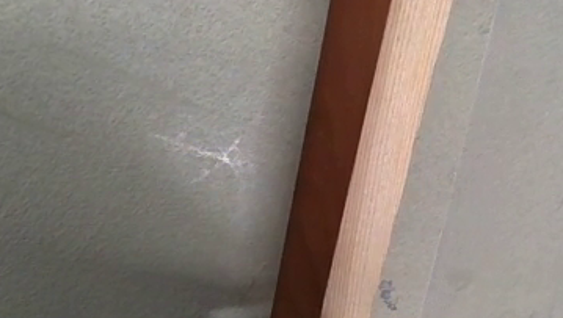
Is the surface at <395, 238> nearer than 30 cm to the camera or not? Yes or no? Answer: Yes.
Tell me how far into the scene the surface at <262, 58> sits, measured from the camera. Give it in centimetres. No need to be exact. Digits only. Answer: 13
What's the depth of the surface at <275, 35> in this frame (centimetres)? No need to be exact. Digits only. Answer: 13
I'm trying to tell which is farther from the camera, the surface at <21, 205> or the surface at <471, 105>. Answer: surface at <471, 105>
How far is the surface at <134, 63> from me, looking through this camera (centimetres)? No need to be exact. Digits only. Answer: 12
